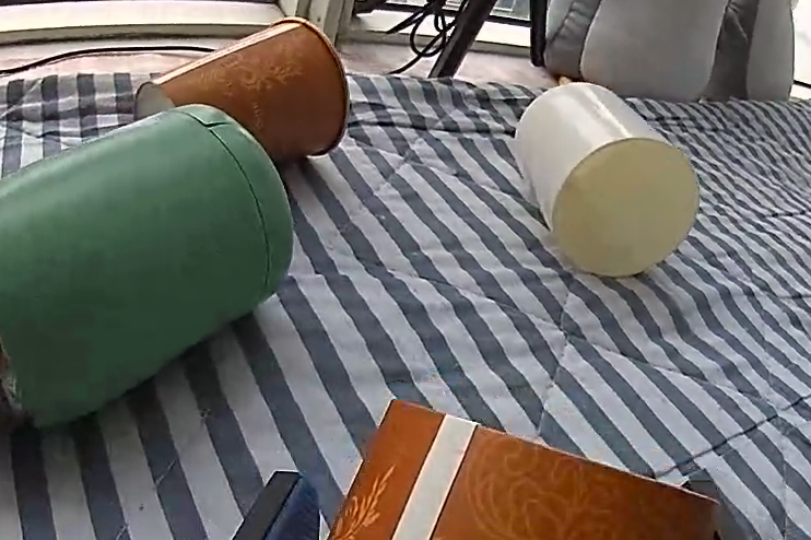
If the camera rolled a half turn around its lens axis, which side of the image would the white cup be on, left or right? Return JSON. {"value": "left"}
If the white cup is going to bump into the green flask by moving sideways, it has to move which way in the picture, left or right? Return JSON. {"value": "left"}
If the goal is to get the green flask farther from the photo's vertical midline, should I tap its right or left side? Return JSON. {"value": "right"}
